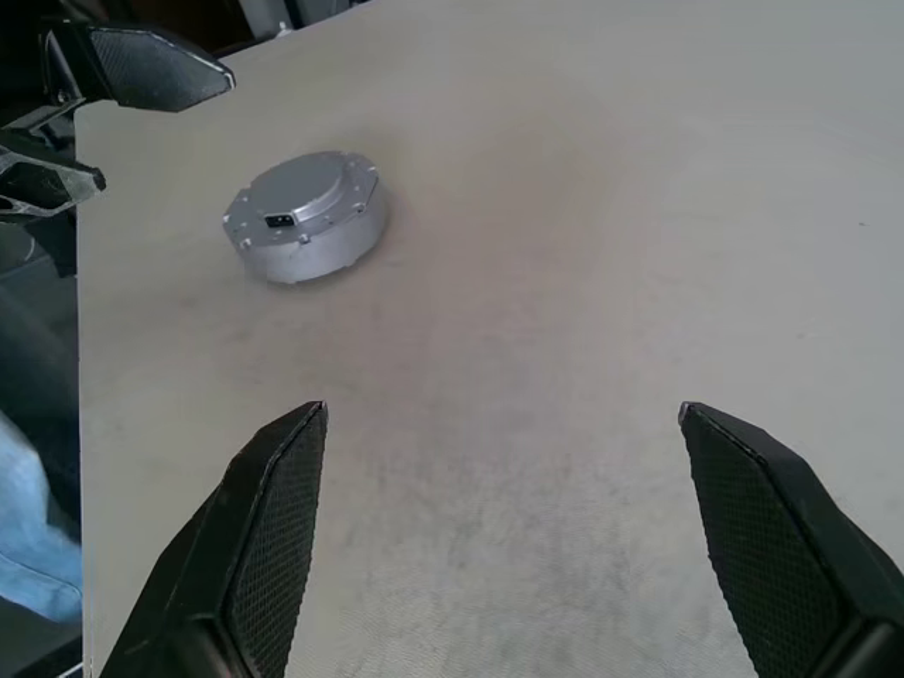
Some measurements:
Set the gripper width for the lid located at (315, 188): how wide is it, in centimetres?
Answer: 9.0 centimetres.
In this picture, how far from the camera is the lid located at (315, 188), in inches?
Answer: 12.0 inches.
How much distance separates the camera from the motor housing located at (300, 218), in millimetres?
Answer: 299 millimetres.
